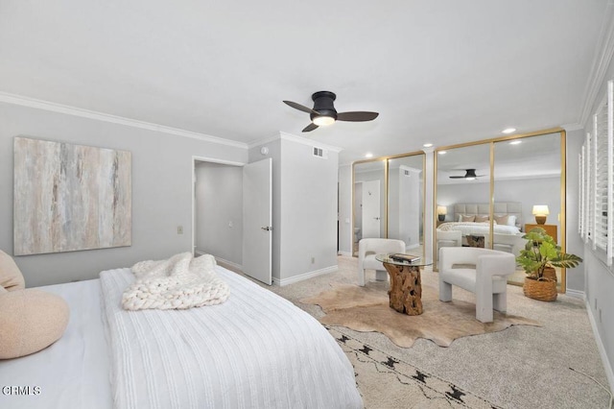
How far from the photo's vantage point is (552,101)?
2.77m

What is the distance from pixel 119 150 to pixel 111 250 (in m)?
1.30

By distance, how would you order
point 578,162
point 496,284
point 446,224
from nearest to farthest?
point 496,284 < point 578,162 < point 446,224

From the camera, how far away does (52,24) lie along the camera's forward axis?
1639mm

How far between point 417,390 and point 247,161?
4082 millimetres

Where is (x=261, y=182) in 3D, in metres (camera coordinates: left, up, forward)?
(0.74, 0.35, 4.12)

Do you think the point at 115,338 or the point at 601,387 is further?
the point at 601,387

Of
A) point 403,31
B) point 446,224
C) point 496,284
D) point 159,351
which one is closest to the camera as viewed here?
point 159,351

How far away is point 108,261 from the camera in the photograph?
3.25 meters

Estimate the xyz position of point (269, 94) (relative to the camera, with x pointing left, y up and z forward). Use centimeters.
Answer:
(39, 113, 261)

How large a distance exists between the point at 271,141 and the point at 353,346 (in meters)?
3.15

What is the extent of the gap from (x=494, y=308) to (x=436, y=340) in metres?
1.27

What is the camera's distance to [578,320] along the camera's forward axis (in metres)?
2.84

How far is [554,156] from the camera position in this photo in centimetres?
383

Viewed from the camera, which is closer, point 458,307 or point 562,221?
point 458,307

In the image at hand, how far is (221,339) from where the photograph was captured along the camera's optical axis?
1.14 m

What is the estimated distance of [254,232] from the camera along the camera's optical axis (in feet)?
14.0

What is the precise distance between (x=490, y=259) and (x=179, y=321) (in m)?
3.05

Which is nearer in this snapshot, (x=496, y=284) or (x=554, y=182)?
(x=496, y=284)

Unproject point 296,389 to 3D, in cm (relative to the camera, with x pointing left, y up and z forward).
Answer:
(5, -86, 118)

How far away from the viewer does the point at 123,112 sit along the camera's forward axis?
313 cm

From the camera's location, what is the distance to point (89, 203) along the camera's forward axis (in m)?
3.05

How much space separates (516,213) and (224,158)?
4.96 metres
